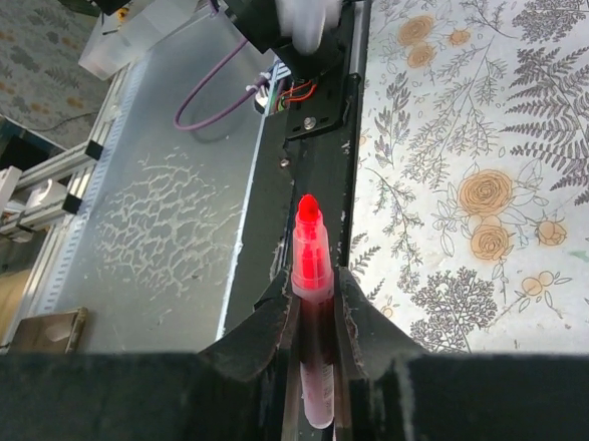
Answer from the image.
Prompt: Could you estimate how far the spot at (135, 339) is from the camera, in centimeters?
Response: around 48.6 centimeters

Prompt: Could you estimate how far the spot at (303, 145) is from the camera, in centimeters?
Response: around 46.2 centimeters

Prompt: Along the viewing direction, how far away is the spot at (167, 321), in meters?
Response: around 0.467 meters

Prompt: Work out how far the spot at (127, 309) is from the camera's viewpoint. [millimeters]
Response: around 521 millimeters

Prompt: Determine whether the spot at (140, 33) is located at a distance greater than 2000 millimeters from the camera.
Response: no

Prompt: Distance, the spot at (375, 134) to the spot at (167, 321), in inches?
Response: around 11.4 inches

